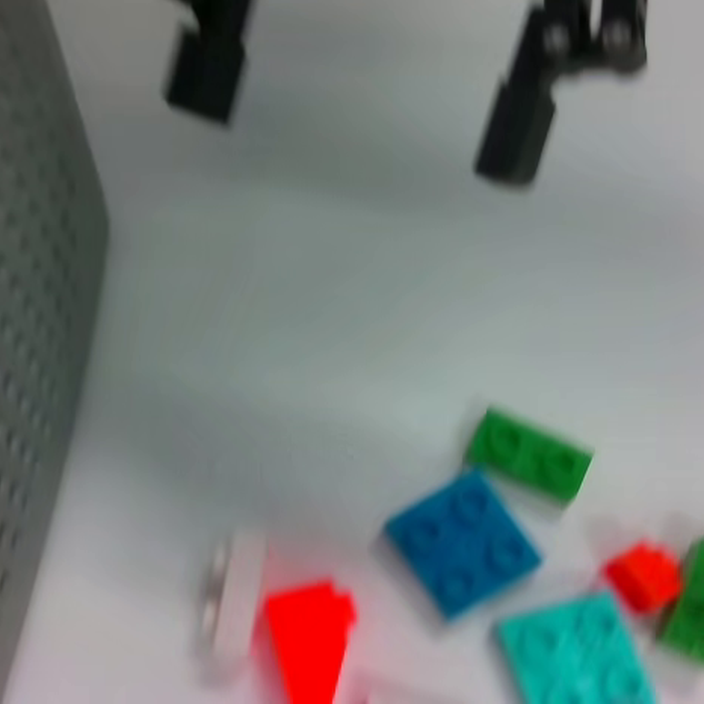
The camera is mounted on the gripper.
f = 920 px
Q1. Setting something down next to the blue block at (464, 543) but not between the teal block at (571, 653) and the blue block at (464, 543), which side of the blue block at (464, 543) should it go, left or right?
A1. left

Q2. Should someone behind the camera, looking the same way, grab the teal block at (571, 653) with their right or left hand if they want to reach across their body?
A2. left

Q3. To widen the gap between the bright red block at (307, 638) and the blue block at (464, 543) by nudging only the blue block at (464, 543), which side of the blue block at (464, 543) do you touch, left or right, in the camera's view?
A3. left

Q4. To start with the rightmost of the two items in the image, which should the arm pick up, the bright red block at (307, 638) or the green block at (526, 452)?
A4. the green block

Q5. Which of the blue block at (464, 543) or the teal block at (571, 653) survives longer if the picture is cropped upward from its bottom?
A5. the blue block

